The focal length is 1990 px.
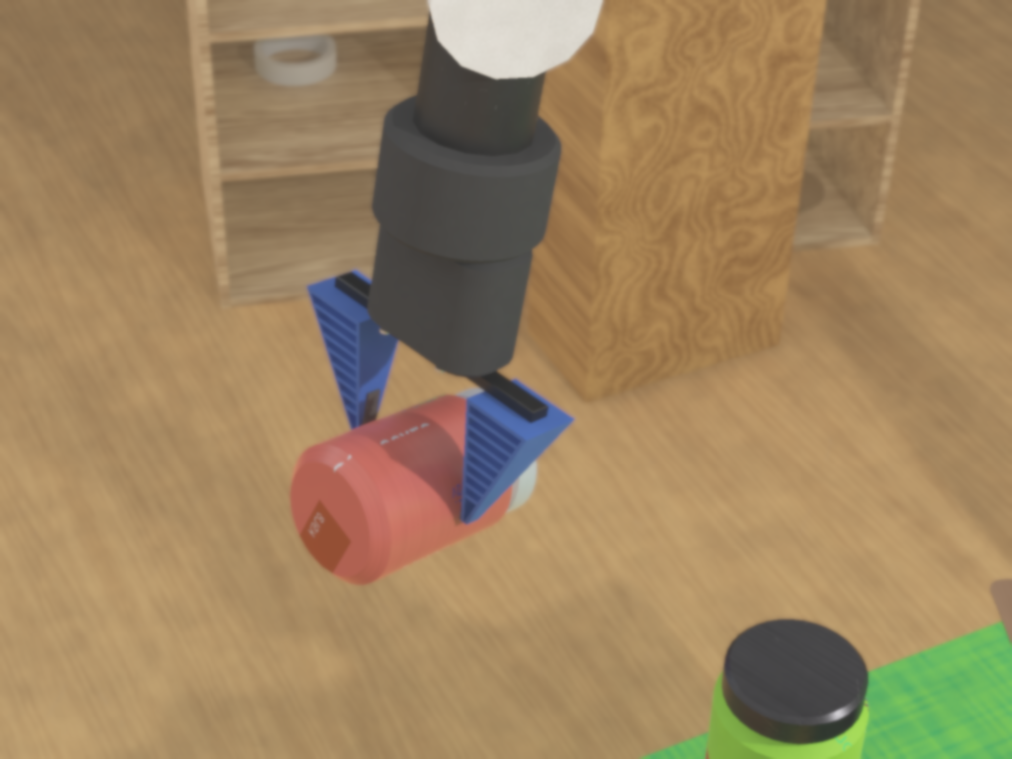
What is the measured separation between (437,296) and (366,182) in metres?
1.61

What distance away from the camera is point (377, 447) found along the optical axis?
0.84m

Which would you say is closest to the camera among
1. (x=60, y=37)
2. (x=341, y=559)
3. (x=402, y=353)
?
(x=341, y=559)

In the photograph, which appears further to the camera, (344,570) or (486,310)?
(344,570)

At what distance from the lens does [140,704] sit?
1.74 m

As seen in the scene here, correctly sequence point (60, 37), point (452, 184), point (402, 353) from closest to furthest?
point (452, 184) < point (402, 353) < point (60, 37)

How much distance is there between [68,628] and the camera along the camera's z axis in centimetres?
181.4

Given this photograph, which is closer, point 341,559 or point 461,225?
point 461,225

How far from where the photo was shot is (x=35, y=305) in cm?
219.7

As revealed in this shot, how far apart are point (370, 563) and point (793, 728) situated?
7.63 inches

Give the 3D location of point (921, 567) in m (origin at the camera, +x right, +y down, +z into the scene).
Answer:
(0.397, 0.180, 1.900)

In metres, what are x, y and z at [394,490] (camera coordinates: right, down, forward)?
(-0.046, 0.046, 0.827)

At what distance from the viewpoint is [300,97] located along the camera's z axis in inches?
87.36

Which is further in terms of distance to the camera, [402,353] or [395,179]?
[402,353]

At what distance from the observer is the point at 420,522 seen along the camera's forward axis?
83.6cm

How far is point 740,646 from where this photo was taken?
772 mm

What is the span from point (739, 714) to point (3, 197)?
5.846ft

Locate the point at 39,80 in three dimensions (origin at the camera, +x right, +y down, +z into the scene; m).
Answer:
(-0.606, -0.388, 2.579)

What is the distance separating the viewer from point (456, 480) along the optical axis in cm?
84.9

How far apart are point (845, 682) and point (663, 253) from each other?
4.164ft

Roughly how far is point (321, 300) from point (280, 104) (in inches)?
54.16

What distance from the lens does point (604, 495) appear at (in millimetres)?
1971

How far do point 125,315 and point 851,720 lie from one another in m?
1.55
